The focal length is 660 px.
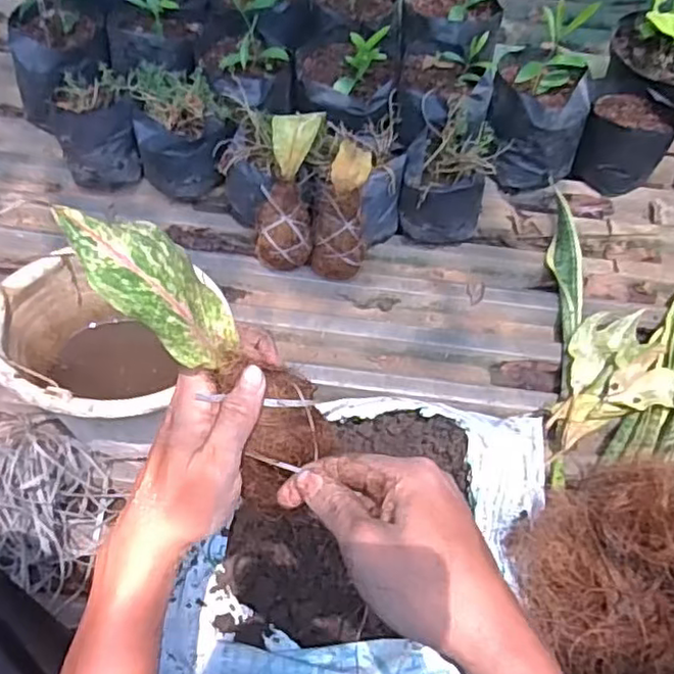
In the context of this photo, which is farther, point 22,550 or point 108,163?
point 108,163

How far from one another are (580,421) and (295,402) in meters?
0.53

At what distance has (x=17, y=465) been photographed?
744 mm

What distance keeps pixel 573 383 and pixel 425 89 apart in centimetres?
47.1

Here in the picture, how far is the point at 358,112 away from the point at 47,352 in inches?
21.73

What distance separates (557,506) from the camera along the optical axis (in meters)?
0.67

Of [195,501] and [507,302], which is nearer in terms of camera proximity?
[195,501]

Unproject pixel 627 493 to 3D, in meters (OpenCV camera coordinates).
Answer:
(0.307, 0.166, 0.695)

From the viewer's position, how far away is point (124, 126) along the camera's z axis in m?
0.96

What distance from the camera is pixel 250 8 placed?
97.2 cm

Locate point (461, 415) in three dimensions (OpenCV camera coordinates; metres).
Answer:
(0.141, 0.090, 0.750)

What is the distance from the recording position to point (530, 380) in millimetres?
892

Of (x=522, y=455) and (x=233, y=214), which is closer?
(x=522, y=455)

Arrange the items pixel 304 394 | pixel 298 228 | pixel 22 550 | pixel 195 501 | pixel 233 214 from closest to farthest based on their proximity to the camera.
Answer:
1. pixel 195 501
2. pixel 304 394
3. pixel 22 550
4. pixel 298 228
5. pixel 233 214

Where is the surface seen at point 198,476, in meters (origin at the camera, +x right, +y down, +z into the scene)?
(-0.076, 0.077, 0.358)

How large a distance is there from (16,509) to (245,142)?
566mm

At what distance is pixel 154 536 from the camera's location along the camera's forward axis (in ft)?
1.20

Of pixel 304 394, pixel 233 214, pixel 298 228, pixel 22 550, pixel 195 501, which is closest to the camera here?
pixel 195 501

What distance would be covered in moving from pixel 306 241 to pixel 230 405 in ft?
1.86

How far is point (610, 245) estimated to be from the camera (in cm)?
103.0

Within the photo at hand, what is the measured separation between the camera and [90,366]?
32.14 inches

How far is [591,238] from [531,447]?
417 millimetres

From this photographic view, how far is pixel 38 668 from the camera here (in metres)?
0.41
